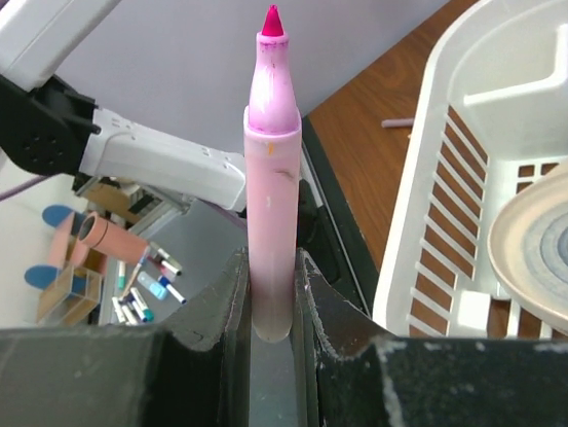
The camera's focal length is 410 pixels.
Which is farther away in this picture, the surface at (x=220, y=49) or the surface at (x=274, y=210)?
Answer:
The surface at (x=220, y=49)
Which is farther away in this picture, the surface at (x=7, y=136) or the surface at (x=66, y=214)?
Answer:
The surface at (x=66, y=214)
Which is farther away in this picture, the surface at (x=374, y=22) or the surface at (x=57, y=257)?
Answer:
The surface at (x=57, y=257)
Is the surface at (x=369, y=95) less than 10 in out from the lens?
Answer:
Nope
Find the real distance, not the image one, between the surface at (x=374, y=22) and the surface at (x=66, y=214). Use inches.
Answer:
99.2 in
